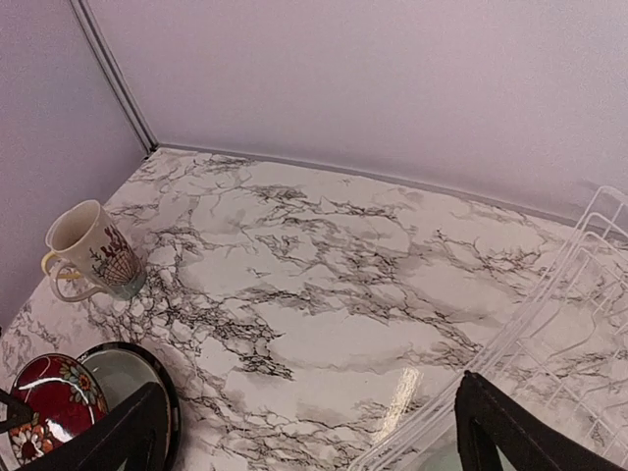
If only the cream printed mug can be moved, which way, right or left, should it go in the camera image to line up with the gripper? right
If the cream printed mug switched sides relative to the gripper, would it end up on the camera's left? no
